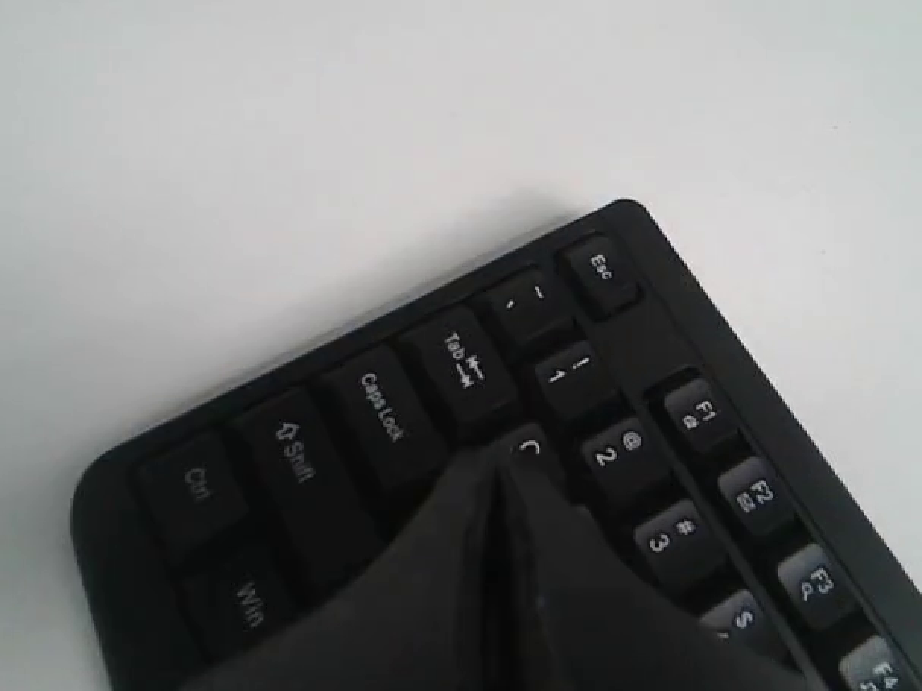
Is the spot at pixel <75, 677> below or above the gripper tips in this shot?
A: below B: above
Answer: A
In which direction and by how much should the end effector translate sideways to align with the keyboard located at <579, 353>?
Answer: right by 1.9 cm
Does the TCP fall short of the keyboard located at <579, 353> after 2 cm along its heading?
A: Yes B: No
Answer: A
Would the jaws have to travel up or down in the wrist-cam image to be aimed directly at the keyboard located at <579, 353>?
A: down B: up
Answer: B
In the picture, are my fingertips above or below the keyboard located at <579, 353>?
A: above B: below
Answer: B
